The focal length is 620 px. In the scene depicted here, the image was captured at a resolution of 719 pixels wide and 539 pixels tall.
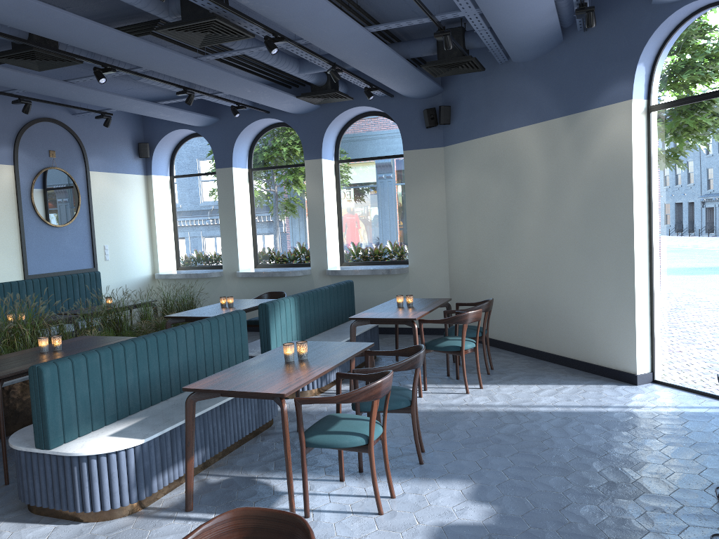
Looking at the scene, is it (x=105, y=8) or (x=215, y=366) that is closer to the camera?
(x=215, y=366)

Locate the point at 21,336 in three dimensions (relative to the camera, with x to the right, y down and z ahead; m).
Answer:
(-3.27, 0.65, 6.02)

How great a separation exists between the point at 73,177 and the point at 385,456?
741cm

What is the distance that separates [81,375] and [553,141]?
204 inches

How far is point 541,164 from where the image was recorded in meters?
6.93

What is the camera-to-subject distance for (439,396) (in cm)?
591

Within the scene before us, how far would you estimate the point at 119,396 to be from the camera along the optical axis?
414 cm

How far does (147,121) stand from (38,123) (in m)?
2.15

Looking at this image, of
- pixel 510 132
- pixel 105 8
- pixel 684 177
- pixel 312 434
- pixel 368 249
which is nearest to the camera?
pixel 312 434

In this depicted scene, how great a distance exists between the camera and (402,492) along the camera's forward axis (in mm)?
3857

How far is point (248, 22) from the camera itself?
18.0 feet

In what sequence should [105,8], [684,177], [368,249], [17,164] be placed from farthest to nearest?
[368,249]
[17,164]
[105,8]
[684,177]

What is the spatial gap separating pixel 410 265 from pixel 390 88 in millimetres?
2568

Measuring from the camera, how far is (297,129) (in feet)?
31.4

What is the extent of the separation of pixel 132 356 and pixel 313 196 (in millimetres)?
5637

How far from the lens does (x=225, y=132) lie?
10041 mm

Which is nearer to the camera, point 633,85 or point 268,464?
point 268,464

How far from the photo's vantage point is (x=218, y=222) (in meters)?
10.8

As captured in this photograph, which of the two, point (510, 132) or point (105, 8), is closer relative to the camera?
point (105, 8)

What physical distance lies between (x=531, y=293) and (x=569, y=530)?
421cm

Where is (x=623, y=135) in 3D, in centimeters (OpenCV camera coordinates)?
(248, -126, 585)

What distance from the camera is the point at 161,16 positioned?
547cm

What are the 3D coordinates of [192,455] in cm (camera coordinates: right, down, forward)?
(-100, 112, 374)
